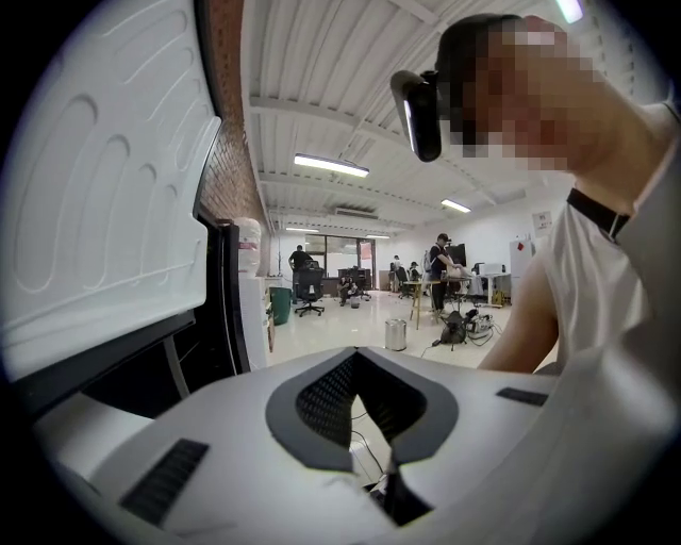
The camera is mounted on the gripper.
**Question:** Camera-to-spot at pixel (285, 170) range (metres)? Digits only.
**Answer:** 2.75

**Question:** How far away does the spot at pixel (345, 119) sit from the point where this was shot (metres)? Digits only.
**Answer:** 1.65

**Question:** Are the camera and the spot at pixel (256, 134) less than 4 m apart? Write 1 for yes and 0 for no.
**Answer:** 1

**Question:** what is distance of the spot at pixel (292, 366) to the camera
I need it in metres. Digits only.
**Answer:** 0.08

**Question:** camera distance: the spot at pixel (344, 262) less than the spot at pixel (339, 340)? Write 1 for yes and 0 for no.
**Answer:** 0

**Question:** How far does the camera sit from the spot at pixel (329, 133) (metres)? Digits only.
**Answer:** 1.95

**Question:** Any idea how far the spot at pixel (339, 340) is from the spot at pixel (345, 119) (metres)? Digits only.
**Answer:** 2.87

